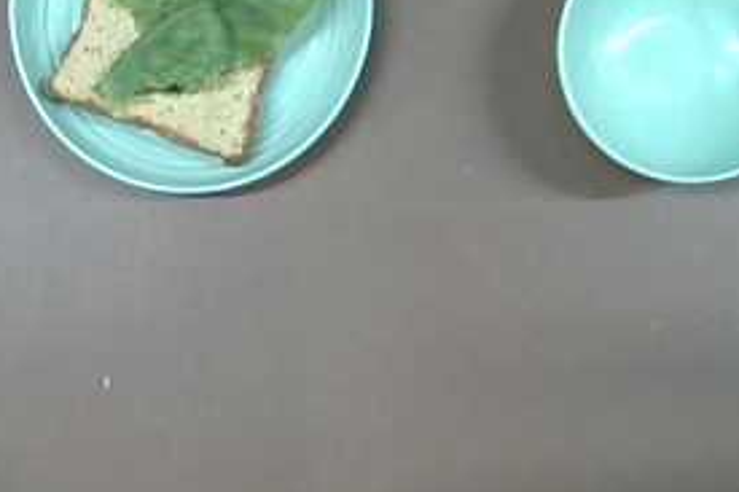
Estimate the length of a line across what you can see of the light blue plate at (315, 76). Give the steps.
Actual size: about 20.0 cm
Edges: (9, 5), (372, 5)
Size in pixels = 372 - 9 = 363 px
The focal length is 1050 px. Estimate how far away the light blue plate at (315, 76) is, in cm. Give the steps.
Distance from the camera = focal length * actual size / size in pixels = 1050 * 20.0 / 363 = 57.9 cm
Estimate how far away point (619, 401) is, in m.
0.583
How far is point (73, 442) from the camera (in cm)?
61.3
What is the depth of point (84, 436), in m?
0.612
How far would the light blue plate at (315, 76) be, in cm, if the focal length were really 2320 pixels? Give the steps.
Distance from the camera = focal length * actual size / size in pixels = 2320 * 20.0 / 363 = 127.8 cm
